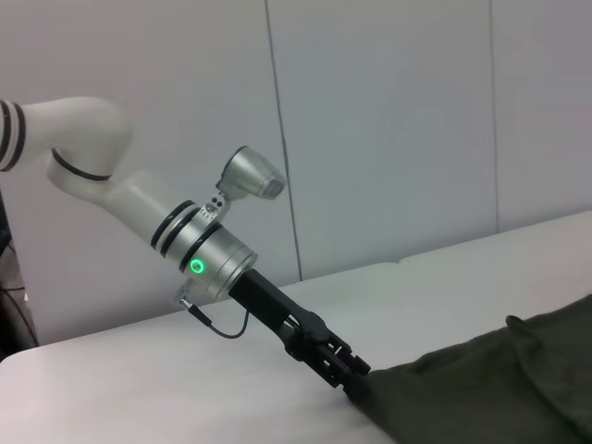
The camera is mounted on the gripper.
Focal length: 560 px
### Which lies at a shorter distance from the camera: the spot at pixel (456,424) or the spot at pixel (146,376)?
The spot at pixel (456,424).

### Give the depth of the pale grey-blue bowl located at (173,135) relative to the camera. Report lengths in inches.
I can't find the pale grey-blue bowl in this picture.

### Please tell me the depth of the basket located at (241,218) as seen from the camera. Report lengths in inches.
No basket in view, so I can't say.

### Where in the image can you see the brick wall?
I can't see the brick wall here.

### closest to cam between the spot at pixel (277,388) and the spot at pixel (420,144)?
The spot at pixel (277,388) is the nearer one.

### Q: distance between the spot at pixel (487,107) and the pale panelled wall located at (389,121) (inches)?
About 7.3 inches.

